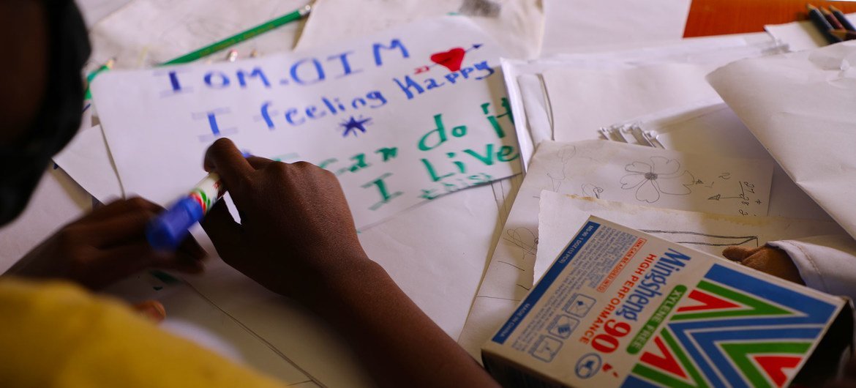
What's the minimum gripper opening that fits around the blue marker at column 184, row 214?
1.6 cm
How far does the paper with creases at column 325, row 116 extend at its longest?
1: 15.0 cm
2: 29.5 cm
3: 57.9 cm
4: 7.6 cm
2: 29.5 cm
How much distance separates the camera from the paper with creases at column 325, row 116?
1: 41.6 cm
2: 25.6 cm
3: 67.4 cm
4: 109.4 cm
3: 67.4 cm
